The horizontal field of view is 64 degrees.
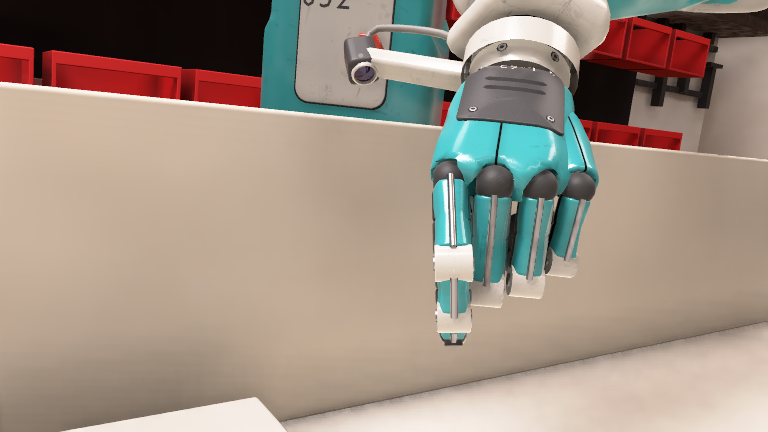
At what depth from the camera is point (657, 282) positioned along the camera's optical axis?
49.6cm

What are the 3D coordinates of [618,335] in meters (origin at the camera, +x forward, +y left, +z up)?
(0.480, -0.182, -0.092)

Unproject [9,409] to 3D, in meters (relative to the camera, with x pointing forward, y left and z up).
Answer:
(0.250, 0.151, -0.078)

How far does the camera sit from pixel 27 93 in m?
0.232

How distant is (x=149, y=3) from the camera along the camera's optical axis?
136.4 cm

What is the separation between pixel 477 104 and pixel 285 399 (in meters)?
0.195

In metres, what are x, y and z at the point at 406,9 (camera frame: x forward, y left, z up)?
(0.567, -0.021, 0.189)

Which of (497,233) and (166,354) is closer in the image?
(497,233)

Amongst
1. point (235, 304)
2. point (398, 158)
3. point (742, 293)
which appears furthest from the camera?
point (742, 293)

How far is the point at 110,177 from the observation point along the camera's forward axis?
254 millimetres

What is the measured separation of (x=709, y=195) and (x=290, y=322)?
1.253 feet

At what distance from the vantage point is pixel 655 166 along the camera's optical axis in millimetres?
464

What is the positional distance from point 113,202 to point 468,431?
0.705 ft

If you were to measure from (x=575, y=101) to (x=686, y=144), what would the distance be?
1.591 meters

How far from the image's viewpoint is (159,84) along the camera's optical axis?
1287mm

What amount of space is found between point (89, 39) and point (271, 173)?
1221 mm

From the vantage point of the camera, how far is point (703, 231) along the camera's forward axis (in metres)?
0.520

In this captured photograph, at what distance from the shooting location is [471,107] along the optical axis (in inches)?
7.92

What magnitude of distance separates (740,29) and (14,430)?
3599 millimetres

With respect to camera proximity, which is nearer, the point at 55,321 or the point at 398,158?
the point at 55,321

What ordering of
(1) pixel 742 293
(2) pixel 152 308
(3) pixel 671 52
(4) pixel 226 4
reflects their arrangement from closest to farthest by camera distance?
1. (2) pixel 152 308
2. (1) pixel 742 293
3. (4) pixel 226 4
4. (3) pixel 671 52

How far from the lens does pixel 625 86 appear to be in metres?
2.333

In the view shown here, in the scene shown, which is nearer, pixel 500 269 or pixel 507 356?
pixel 500 269
